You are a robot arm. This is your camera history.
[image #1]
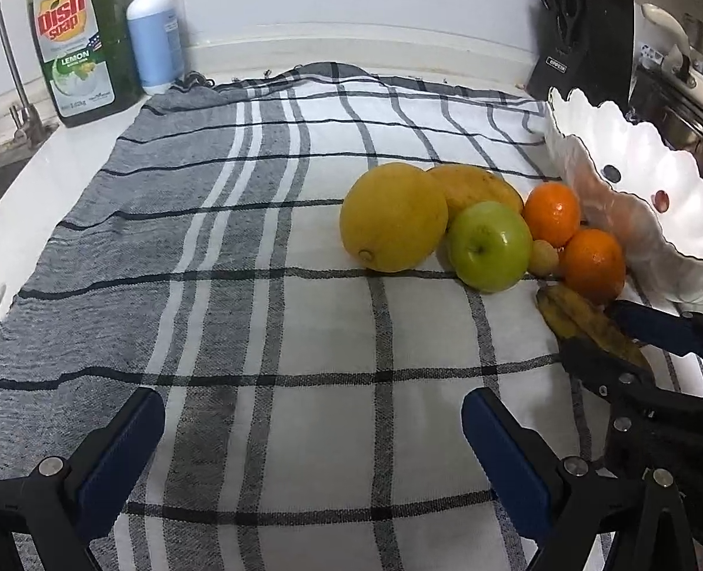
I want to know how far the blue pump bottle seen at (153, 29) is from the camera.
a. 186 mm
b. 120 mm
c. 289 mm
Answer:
c.
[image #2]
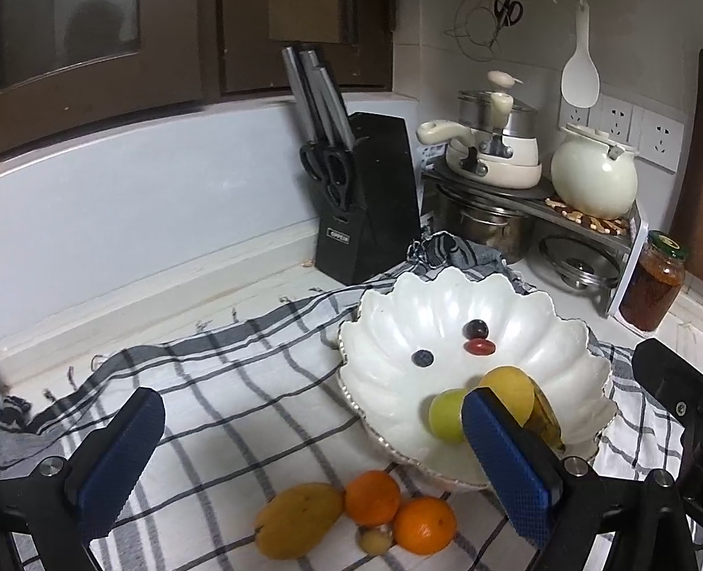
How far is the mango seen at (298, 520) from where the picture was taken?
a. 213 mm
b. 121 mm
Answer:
a.
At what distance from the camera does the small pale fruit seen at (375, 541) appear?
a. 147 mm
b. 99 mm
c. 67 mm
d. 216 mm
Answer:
d.
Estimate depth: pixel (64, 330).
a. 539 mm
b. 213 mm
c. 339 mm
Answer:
c.
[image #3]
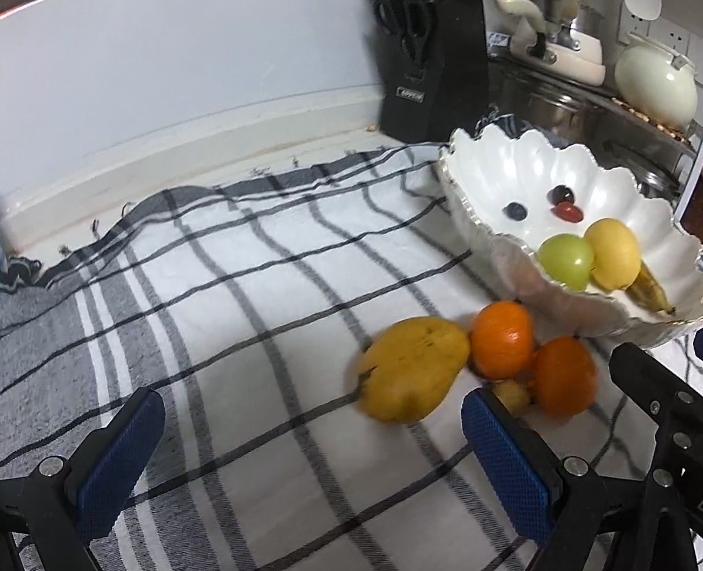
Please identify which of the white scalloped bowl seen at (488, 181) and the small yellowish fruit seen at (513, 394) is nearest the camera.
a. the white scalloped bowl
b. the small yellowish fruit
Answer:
b.
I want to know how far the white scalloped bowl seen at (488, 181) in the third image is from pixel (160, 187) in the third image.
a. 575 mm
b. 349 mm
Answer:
b.
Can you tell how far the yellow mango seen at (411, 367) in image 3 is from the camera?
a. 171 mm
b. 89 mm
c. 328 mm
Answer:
a.
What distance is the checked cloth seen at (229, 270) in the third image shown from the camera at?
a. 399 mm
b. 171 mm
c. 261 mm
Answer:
c.
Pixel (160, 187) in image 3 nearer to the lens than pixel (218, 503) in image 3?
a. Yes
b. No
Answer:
b.
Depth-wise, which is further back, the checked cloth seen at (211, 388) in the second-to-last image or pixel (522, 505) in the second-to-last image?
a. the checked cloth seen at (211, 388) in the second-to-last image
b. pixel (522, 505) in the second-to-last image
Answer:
a.
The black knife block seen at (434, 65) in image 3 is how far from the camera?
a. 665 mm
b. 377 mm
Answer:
b.
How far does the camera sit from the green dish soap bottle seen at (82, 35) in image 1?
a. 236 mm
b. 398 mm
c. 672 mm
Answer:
a.
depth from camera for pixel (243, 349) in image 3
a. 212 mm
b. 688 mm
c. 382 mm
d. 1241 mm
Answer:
a.
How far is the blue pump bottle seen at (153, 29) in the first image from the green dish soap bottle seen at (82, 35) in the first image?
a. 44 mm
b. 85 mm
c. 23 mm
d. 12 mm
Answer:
b.
